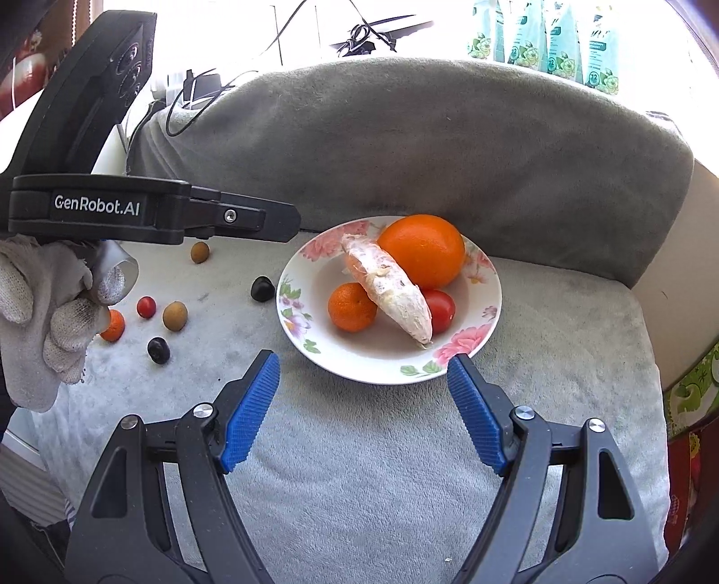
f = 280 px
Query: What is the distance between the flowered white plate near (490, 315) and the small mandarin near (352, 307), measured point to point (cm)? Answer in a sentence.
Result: The flowered white plate near (490, 315) and the small mandarin near (352, 307) are 10.0 cm apart.
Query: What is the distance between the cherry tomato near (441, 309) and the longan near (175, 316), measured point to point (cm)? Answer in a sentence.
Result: The cherry tomato near (441, 309) and the longan near (175, 316) are 23.8 cm apart.
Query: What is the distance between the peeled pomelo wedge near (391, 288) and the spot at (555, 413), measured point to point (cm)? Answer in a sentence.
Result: The peeled pomelo wedge near (391, 288) and the spot at (555, 413) are 15.2 cm apart.
